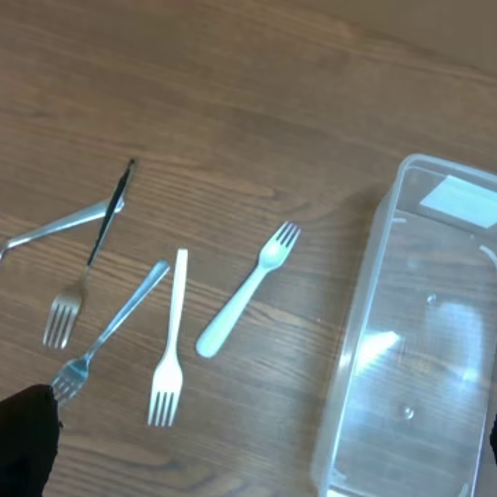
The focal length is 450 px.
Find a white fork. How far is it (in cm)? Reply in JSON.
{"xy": [167, 384], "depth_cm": 41.9}
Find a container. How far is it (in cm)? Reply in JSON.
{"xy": [467, 297], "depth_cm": 48.3}
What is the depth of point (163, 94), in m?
0.505
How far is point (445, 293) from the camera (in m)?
0.481
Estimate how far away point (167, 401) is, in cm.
41.6
